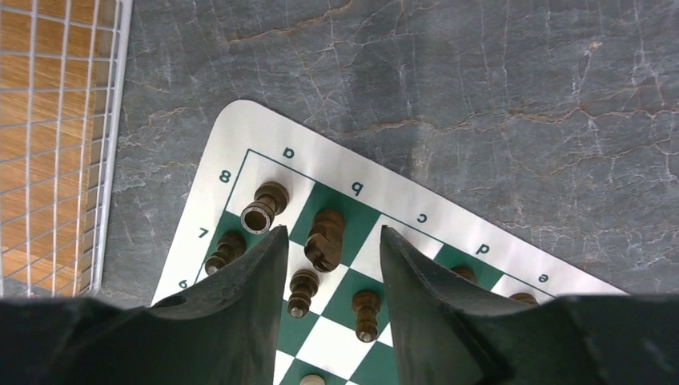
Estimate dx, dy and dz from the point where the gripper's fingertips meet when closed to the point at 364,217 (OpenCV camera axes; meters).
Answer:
(0.016, -0.005, 0.029)

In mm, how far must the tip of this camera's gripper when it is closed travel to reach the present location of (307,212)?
34

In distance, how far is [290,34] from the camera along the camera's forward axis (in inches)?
5.98

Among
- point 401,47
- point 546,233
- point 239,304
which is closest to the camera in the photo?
point 239,304

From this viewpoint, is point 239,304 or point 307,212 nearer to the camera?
point 239,304

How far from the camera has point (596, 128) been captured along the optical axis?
15.7cm

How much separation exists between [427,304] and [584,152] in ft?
0.448

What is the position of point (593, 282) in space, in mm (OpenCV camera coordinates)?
(136, 48, 182)

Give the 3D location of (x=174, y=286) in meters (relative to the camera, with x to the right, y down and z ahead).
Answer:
(-0.096, 0.055, 0.201)

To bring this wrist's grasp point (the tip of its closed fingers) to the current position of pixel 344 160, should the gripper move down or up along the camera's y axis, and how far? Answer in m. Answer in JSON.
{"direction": "up", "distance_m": 0.034}

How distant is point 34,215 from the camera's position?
0.179 m

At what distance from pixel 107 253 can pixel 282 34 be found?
15.8 centimetres

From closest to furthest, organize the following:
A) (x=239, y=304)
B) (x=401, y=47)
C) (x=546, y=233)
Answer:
(x=239, y=304), (x=401, y=47), (x=546, y=233)

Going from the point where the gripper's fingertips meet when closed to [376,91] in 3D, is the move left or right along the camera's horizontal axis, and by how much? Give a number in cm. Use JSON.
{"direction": "right", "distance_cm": 2.0}

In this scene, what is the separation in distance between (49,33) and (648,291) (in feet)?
1.038

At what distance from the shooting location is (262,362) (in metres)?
0.097

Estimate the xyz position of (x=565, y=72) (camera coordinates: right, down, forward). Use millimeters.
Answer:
(100, -53, 149)

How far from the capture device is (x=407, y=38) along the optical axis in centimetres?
14.9

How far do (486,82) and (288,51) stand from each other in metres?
0.090

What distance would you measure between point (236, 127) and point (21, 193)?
11.8cm

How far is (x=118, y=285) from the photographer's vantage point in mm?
206

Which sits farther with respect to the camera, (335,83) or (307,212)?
(307,212)

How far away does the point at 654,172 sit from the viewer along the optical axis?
16.1cm

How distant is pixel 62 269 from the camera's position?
18.9 cm

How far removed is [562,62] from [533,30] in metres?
0.019

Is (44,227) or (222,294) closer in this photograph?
(222,294)

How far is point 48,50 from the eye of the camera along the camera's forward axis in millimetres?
149
